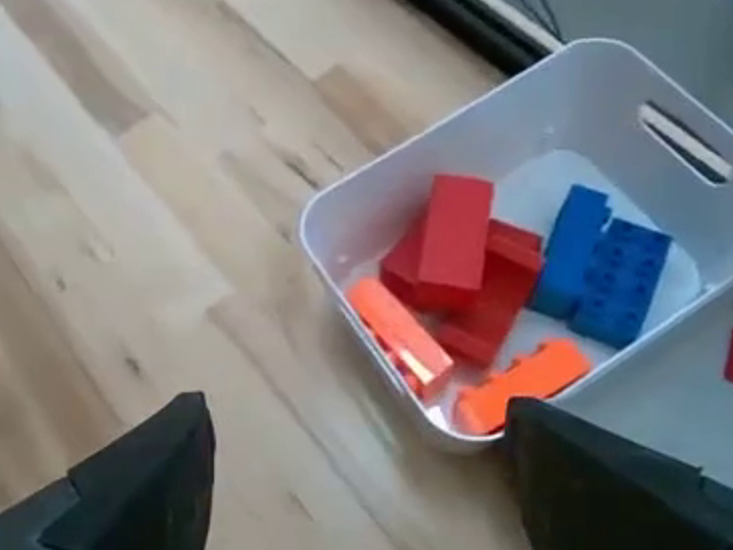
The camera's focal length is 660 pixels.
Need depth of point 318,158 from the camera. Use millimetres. 423 mm
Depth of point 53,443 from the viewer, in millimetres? 344 mm
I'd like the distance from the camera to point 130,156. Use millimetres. 429 mm
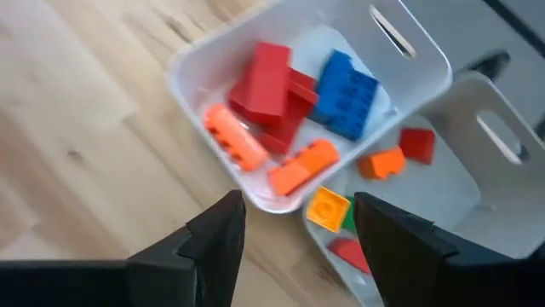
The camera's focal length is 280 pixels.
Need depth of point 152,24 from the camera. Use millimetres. 284 mm
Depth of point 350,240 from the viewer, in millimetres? 261 mm
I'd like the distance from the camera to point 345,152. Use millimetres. 279 mm
